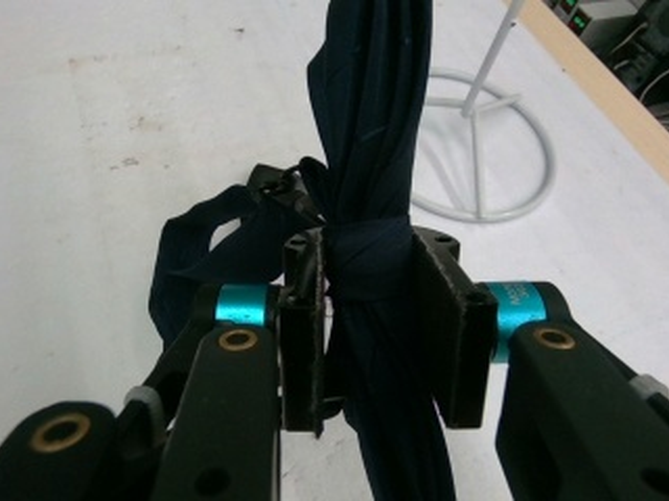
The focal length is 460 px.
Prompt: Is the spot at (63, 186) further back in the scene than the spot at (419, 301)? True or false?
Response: true

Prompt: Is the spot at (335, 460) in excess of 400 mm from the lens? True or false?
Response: false

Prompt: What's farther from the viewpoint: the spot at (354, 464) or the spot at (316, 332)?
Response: spot at (354, 464)

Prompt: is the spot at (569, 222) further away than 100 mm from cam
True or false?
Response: true

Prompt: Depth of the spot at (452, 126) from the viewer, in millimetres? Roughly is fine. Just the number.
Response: 321

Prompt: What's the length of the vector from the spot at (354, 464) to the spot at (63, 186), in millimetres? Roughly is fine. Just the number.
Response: 210

